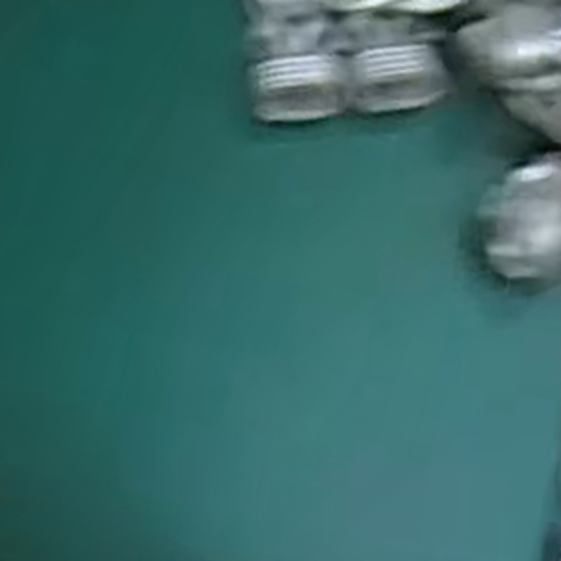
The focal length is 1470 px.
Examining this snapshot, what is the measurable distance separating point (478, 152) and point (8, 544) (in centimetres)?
11.0

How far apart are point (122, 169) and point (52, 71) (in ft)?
0.075

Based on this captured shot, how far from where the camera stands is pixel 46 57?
0.270m

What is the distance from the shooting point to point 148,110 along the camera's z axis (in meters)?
0.272

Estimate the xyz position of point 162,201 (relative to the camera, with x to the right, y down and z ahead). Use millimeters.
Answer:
(-22, -14, 269)

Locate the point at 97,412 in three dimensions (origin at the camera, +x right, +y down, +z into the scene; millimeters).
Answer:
(-32, 23, 261)

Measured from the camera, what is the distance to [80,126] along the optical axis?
10.60 inches

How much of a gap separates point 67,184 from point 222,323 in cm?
3.8

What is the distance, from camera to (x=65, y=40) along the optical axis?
27.2 centimetres

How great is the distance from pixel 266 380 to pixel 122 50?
0.067 metres

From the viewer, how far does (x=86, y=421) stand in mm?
261

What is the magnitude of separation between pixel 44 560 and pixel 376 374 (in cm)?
6.7

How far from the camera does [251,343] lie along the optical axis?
0.881ft

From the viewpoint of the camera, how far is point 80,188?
0.875 ft

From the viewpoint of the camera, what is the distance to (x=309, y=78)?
0.860 ft

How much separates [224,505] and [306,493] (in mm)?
15

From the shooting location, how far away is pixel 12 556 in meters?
0.254

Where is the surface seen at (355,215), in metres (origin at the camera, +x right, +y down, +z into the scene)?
(0.014, -0.012, 0.273)
